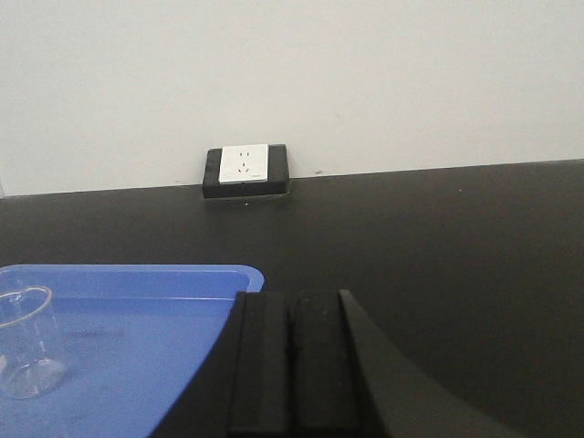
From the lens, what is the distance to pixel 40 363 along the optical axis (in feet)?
1.310

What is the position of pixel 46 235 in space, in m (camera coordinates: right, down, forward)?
(-0.373, 0.048, 0.691)

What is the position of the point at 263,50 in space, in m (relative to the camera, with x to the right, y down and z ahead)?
(-0.050, -0.270, 0.795)

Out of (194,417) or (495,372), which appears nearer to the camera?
(194,417)

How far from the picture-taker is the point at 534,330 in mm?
393

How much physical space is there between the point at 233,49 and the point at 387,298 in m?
0.539

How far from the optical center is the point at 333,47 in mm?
788

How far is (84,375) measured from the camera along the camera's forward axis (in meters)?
0.384

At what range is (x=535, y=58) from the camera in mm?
780

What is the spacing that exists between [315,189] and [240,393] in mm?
719

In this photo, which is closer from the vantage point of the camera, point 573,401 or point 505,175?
point 573,401

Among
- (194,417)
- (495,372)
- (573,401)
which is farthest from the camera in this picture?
(495,372)

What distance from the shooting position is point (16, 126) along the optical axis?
861 mm

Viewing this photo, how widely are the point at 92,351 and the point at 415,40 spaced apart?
0.679 m

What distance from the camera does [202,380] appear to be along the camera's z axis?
0.082 meters

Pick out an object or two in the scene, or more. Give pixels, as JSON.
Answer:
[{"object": "beaker", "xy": [23, 341]}]

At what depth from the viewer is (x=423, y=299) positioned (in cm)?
45.0

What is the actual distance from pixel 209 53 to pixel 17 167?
446mm
